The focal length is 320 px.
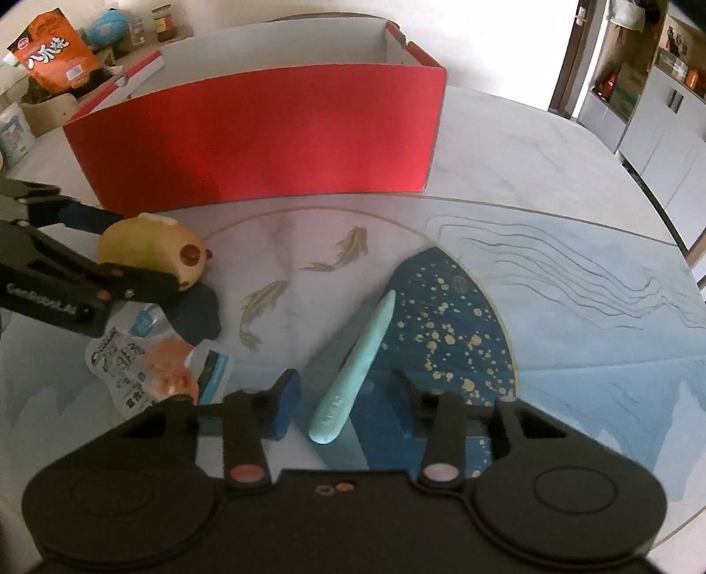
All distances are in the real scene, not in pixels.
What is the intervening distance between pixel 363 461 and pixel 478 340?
0.319 feet

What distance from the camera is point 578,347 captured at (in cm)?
18.0

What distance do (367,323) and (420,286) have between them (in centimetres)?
4.5

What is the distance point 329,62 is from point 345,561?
16.69 inches

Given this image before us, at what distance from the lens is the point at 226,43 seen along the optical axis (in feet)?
0.904

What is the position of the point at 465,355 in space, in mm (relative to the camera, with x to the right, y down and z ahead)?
(69, 31, 179)

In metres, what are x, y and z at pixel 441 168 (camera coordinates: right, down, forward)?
(0.088, -0.122, 0.275)

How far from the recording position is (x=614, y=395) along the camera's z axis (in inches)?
6.29

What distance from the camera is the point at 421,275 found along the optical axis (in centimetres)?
20.9

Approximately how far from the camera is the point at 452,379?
6.74 inches

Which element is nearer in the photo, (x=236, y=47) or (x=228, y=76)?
(x=228, y=76)

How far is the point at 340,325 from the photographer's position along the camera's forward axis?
7.45 inches

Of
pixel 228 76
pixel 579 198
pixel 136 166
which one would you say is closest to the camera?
pixel 228 76

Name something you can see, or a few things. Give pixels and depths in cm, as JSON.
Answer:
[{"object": "pig toy", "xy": [150, 247], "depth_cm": 16.6}, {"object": "red box", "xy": [265, 133], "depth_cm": 19.4}, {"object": "teal stick", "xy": [358, 362], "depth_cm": 16.7}]

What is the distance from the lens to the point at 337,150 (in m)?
0.213

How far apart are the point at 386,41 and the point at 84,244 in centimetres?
37.4

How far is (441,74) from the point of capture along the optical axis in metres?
0.163

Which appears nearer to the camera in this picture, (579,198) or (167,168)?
(167,168)
